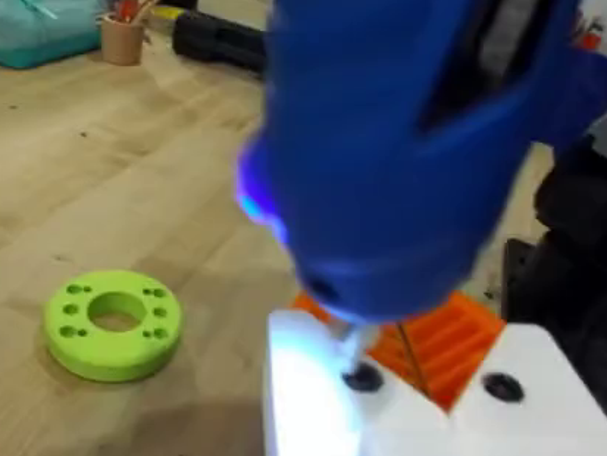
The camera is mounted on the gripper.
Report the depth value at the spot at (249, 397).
13.3 in

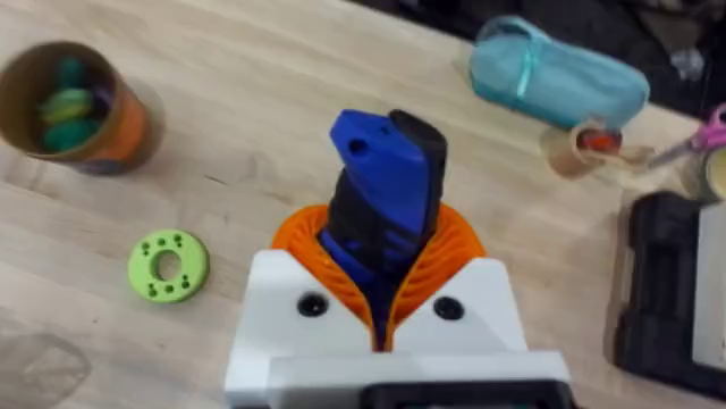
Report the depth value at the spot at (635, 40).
64.3 in

